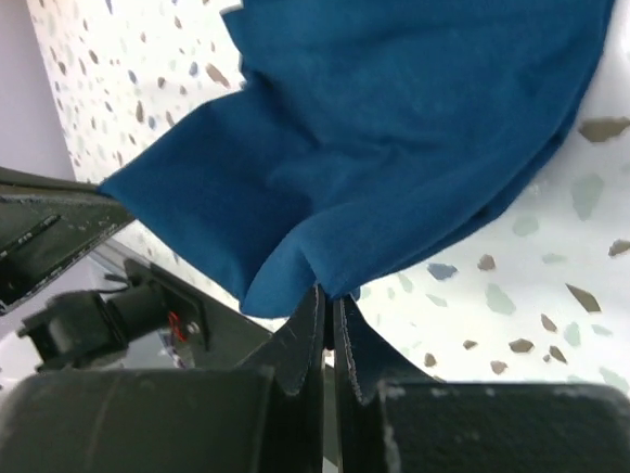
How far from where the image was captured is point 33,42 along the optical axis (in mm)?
626

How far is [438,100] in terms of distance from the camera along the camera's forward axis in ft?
0.692

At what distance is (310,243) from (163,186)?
0.360 ft

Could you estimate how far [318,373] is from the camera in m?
0.074

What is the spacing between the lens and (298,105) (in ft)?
0.895

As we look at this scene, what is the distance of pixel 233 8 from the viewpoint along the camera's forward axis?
0.292m

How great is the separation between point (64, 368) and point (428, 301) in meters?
0.390

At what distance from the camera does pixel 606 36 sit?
6.49 inches

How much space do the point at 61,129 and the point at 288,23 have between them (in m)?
0.568

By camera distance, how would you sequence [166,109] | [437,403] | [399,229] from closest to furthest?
[437,403], [399,229], [166,109]

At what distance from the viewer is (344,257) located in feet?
0.480

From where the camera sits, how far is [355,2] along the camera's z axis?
0.219 meters

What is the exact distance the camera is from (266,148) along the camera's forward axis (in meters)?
0.266

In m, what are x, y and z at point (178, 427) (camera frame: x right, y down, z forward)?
(-0.010, 0.014, 0.031)

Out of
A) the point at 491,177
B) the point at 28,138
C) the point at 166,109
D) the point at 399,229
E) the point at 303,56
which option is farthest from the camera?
the point at 28,138

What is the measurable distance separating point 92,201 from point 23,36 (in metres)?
0.563

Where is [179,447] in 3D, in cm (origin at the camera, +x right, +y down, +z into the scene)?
(-1.0, 1.5, 3.0)

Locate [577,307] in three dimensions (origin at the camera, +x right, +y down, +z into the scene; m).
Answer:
(0.131, 0.035, 0.205)

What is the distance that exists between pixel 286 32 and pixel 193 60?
0.142m

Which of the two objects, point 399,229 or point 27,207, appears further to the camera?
point 27,207

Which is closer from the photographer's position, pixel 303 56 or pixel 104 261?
pixel 303 56

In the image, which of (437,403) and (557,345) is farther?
(557,345)

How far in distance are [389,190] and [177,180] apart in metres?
0.113
